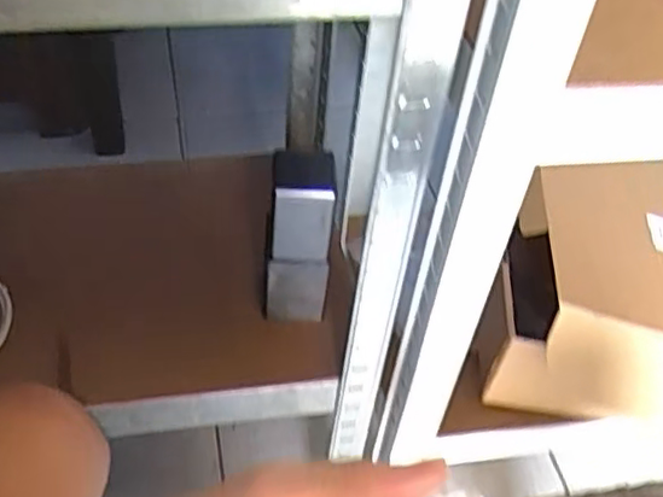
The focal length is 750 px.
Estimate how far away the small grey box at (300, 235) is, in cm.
63.1
